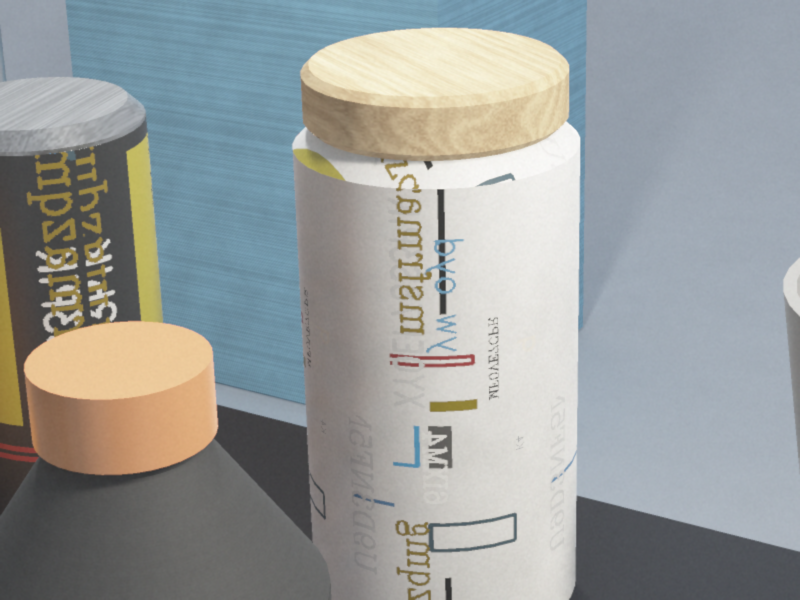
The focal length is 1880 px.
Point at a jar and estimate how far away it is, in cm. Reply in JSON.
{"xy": [440, 314], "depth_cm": 43.1}
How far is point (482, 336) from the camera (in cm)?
43.5
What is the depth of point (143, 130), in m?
0.463
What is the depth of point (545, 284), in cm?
44.0
